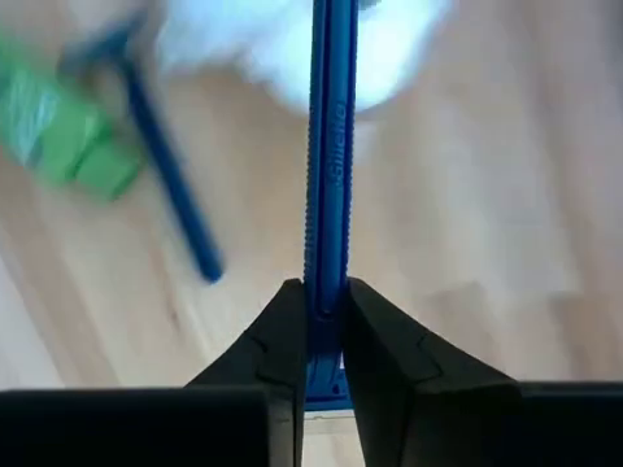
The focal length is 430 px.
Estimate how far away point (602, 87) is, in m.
0.188
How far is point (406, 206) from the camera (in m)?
0.194
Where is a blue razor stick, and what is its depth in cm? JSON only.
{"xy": [332, 60], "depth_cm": 9.8}
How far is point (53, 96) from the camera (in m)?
0.164
